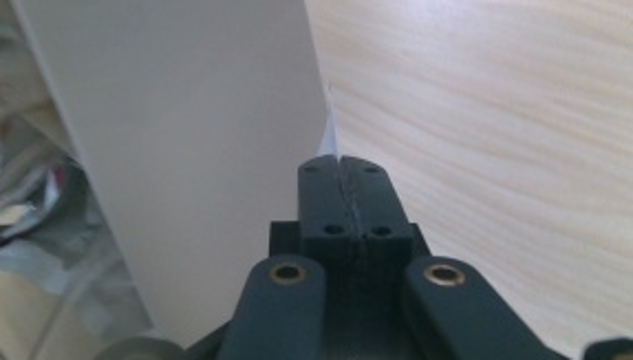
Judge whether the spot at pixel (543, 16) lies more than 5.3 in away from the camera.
yes

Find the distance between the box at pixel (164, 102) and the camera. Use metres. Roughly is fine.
approx. 0.14 m

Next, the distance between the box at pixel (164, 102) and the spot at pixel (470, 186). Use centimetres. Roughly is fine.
approx. 17 cm

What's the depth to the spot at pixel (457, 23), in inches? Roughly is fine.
approx. 13 in

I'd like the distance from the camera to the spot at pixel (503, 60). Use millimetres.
approx. 307 mm

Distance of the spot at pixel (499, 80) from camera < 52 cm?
yes

